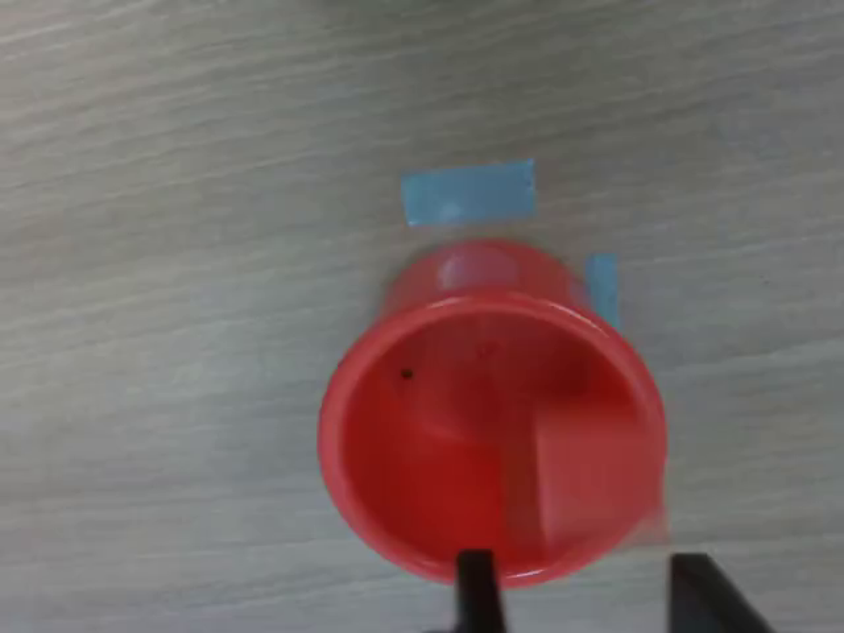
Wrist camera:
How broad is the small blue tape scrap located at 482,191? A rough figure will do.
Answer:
2 cm
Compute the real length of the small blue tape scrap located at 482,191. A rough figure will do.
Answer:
4 cm
